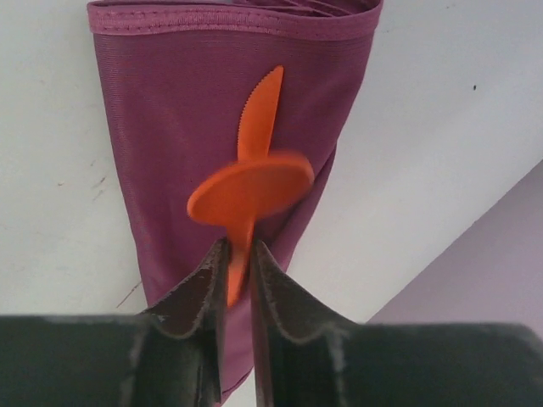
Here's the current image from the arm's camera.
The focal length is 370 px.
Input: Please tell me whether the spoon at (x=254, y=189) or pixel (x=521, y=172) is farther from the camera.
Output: pixel (x=521, y=172)
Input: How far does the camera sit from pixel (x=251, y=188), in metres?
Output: 0.158
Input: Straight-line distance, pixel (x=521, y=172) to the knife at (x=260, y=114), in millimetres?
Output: 307
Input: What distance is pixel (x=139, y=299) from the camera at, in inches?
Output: 7.9
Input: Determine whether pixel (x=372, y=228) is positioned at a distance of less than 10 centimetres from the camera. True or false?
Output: False.
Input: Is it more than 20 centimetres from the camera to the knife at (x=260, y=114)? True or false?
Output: False.
